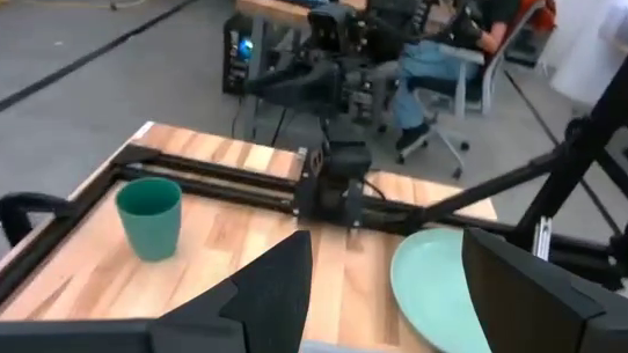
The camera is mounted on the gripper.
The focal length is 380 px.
Which is the more faraway one, the cup seen at (148, 199) or the plate seen at (426, 271)? Return JSON.
=> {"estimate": "plate"}
Length of the cup seen at (148, 199) (longest side) in centimetres? Return JSON.
=> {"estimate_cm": 11.8}
Find the distance between the cup seen at (148, 199) and the plate seen at (426, 271). I need it in centimetres. Return JSON.
=> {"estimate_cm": 44.6}
